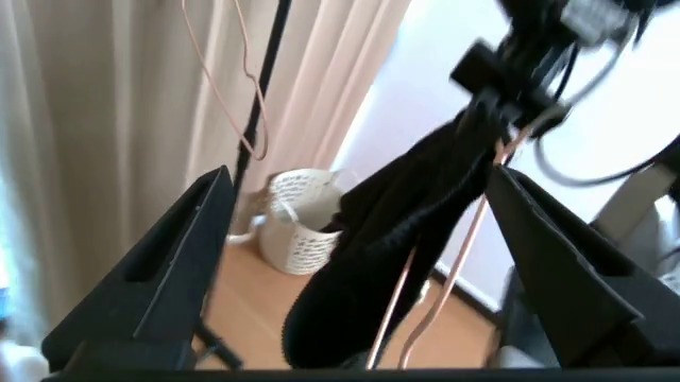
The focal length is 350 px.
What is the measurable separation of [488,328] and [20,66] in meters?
1.881

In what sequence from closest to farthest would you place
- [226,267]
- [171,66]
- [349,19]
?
[171,66], [349,19], [226,267]

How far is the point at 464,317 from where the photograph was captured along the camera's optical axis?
168.4 centimetres

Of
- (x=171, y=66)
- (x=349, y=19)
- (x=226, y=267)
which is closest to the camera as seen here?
(x=171, y=66)

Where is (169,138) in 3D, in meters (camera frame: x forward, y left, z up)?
(0.789, 0.382, 0.123)

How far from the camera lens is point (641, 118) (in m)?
1.141

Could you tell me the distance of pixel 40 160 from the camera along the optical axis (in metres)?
0.617

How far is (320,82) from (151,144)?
59.4 centimetres

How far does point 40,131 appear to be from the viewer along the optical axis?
59.1 cm

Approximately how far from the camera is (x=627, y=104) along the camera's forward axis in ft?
3.757

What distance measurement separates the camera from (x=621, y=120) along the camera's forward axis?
3.836 ft

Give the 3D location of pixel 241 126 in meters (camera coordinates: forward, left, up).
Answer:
(0.950, 0.260, 0.180)

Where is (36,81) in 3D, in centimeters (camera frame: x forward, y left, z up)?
(55.3, 48.4, 18.0)

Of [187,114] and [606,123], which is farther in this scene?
[606,123]

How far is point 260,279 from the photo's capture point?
55.84 inches

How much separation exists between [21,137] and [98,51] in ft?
0.619

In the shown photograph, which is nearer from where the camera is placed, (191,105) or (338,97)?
(191,105)

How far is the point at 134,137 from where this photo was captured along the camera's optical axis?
2.399 feet

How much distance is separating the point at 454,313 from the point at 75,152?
1.637 meters

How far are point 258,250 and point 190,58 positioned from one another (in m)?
0.978

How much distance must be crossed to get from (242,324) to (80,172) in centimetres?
77.7

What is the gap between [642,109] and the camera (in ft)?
3.713

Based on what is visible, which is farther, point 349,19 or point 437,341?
point 437,341
